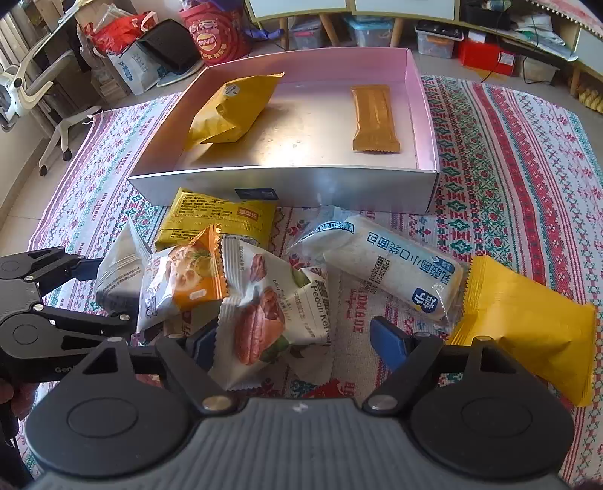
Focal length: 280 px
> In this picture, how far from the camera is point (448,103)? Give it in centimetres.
24.0 centimetres
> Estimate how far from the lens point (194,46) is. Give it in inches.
42.2 inches
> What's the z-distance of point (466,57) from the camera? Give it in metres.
0.731 metres
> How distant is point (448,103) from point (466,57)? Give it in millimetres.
913 millimetres
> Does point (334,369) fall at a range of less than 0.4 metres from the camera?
yes
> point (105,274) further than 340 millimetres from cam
no
